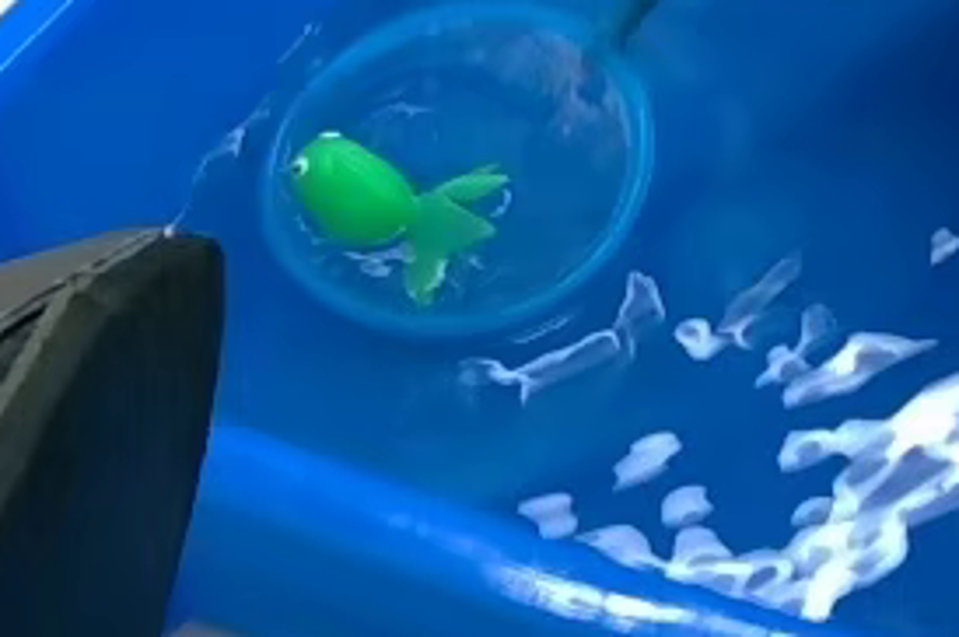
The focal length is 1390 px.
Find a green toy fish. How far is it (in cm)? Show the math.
Location: (365, 204)
Endpoints: (321, 135), (470, 245)
Apparent size = √((470 − 321)² + (245 − 135)²) = 185 px
True size ≈ 3.5 cm
Distance from the camera = focal length × true size / apparent size = 1390 × 3.5 / 185 = 26.3 cm
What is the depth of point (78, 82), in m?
0.244
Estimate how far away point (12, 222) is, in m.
0.237
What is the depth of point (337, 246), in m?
0.263
